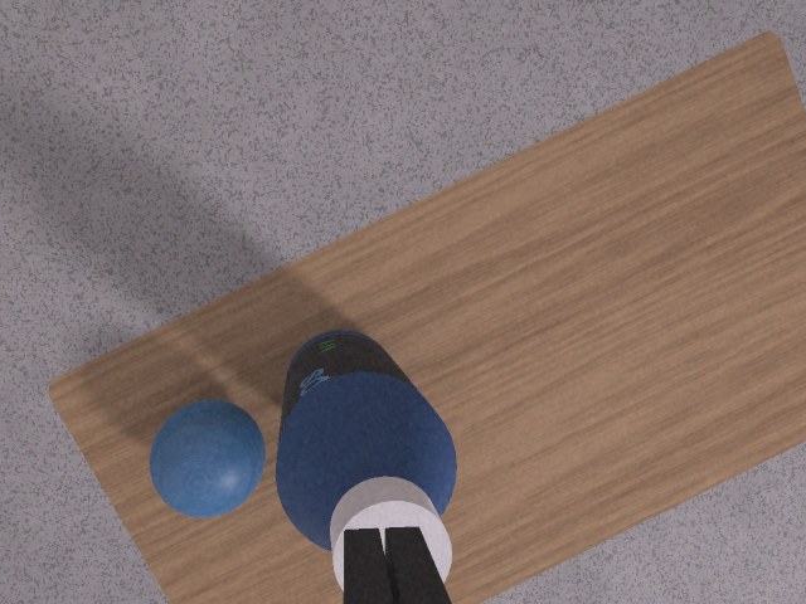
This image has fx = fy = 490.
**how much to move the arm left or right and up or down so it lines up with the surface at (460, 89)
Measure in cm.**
Right: 6.4 cm, then up: 14.0 cm

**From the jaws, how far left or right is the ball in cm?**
Left: 6.3 cm

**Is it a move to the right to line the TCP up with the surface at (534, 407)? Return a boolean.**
True

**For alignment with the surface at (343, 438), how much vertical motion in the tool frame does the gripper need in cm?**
Up: 0.3 cm

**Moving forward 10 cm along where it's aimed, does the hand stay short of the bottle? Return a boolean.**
False

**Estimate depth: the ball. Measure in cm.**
22.1 cm

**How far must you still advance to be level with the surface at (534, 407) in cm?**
18.6 cm

